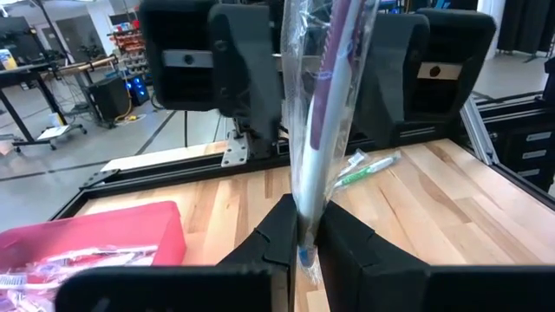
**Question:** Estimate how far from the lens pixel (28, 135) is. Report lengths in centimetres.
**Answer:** about 338.5cm

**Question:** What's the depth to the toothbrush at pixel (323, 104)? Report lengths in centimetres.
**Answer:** about 6.9cm

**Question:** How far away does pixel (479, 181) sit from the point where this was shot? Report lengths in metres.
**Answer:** about 0.415m

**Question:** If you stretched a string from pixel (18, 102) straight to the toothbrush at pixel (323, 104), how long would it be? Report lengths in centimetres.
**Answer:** about 485.8cm

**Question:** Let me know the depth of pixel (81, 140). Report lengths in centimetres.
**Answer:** about 355.9cm

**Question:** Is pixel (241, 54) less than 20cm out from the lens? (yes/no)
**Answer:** yes

